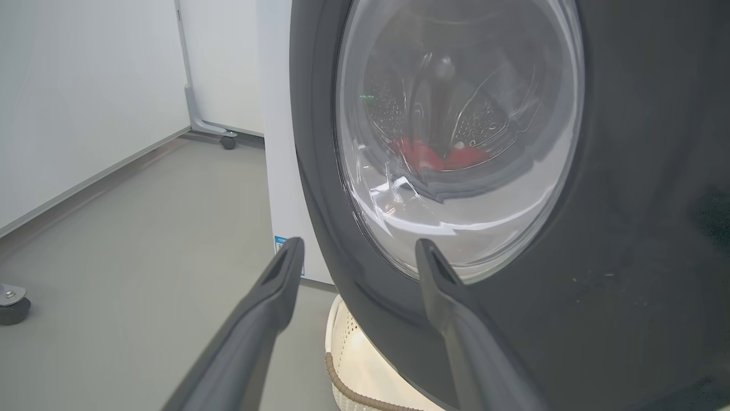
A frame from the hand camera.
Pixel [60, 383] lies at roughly 391 mm from the camera.
